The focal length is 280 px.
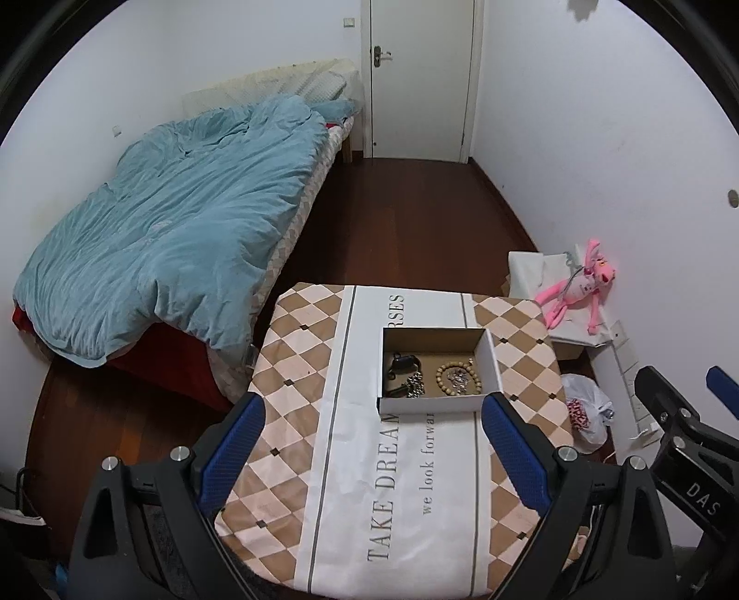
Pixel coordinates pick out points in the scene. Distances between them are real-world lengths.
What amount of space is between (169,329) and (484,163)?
2.288 m

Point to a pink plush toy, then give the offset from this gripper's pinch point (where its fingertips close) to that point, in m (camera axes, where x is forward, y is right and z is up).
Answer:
(577, 295), offset (0.694, 0.742, 0.101)

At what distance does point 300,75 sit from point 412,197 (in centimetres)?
131.9

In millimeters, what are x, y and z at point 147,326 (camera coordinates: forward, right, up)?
(443, -453, -24)

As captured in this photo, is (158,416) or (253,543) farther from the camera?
(158,416)

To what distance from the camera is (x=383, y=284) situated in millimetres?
1232

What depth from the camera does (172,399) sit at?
87.1 centimetres

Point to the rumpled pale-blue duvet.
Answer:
(170, 230)

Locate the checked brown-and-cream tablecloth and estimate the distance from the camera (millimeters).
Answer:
(300,346), 505 millimeters

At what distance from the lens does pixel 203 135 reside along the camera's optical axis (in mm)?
1339

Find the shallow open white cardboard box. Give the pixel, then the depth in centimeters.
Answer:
[432,404], 38.6 centimeters

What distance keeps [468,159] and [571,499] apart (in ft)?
8.844

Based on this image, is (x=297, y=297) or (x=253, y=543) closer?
(x=253, y=543)

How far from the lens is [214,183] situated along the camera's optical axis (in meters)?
0.747

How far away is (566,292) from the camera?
0.848m

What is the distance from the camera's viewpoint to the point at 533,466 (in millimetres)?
68

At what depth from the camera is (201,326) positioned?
446 millimetres

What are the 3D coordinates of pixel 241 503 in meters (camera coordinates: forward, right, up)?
(0.320, -0.194, -0.283)

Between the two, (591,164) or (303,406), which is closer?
(303,406)

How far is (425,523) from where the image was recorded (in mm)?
314

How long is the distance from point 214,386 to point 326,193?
1567 mm
